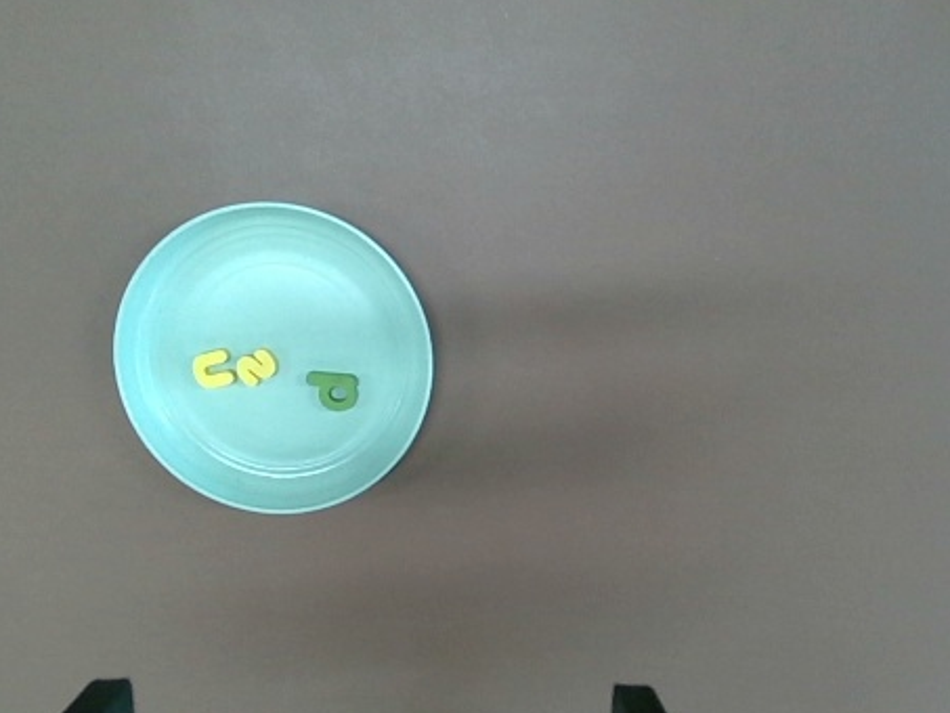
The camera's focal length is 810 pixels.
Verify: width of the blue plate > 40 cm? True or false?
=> false
